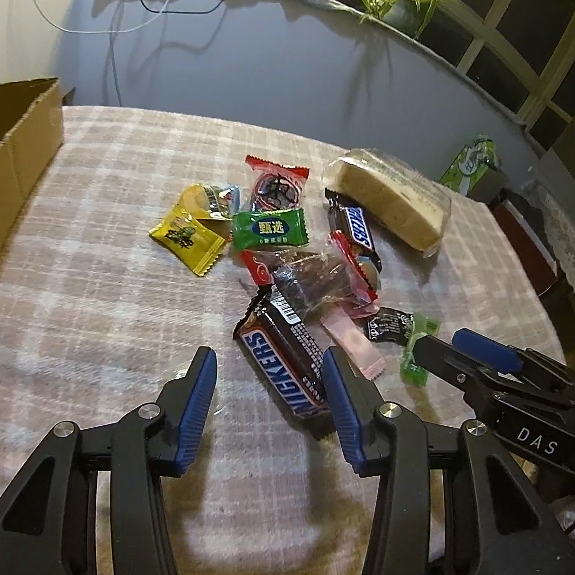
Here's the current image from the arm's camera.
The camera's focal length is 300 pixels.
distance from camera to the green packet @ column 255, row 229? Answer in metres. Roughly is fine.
0.18 m
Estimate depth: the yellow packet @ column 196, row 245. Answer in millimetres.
177 mm
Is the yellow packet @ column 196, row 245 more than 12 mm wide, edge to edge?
yes
